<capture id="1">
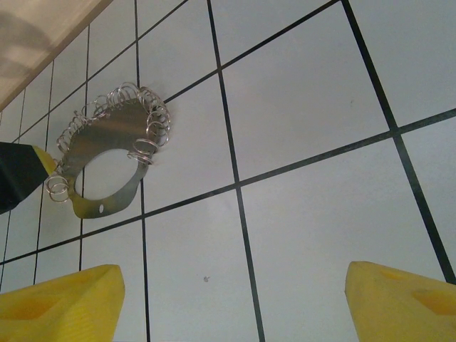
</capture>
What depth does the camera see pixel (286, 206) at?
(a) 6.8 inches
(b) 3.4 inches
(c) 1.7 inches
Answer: (a)
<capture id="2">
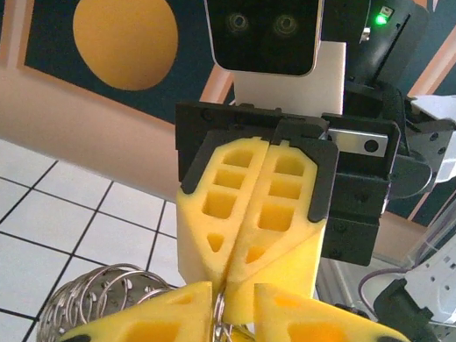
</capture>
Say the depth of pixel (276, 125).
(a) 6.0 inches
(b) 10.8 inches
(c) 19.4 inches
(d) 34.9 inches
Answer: (a)
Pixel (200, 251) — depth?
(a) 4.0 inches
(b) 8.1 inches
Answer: (a)
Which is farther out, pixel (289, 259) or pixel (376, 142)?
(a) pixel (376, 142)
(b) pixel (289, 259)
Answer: (a)
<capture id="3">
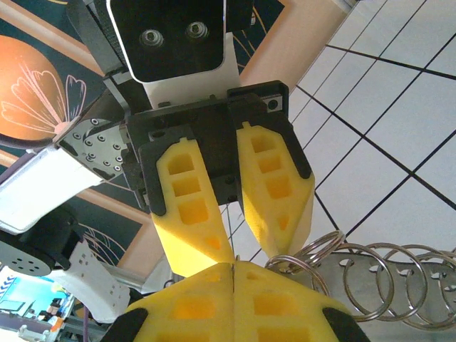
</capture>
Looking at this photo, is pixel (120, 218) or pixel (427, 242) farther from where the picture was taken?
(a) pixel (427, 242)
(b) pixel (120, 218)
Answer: (b)
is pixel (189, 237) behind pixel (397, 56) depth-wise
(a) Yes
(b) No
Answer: (b)
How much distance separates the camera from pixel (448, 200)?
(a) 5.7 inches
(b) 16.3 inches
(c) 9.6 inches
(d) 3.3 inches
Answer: (c)
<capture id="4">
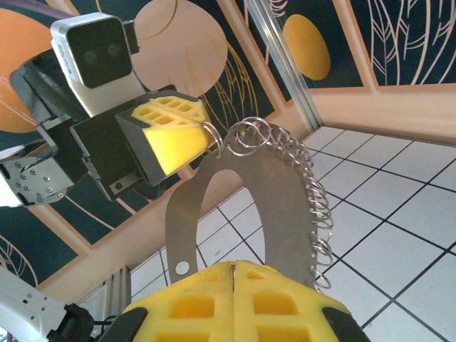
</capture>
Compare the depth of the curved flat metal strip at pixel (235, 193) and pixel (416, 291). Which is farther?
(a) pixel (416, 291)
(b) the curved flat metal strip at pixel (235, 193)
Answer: (b)
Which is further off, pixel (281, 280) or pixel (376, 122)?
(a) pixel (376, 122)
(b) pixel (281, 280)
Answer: (a)
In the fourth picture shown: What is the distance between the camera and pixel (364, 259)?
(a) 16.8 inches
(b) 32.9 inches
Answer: (a)
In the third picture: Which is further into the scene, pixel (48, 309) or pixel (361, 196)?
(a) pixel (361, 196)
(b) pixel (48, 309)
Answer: (b)
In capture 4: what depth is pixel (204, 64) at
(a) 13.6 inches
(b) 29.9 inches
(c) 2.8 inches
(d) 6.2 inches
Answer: (b)
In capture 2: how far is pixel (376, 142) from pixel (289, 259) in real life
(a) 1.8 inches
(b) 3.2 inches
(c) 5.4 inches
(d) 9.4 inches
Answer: (b)
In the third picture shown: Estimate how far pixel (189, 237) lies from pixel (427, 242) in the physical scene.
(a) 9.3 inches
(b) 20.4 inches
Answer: (a)
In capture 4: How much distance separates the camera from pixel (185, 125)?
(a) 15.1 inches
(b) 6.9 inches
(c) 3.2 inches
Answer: (b)
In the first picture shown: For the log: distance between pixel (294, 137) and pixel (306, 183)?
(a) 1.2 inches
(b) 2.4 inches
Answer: (a)
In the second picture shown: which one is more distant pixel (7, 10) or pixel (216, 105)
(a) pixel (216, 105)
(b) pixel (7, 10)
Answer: (b)
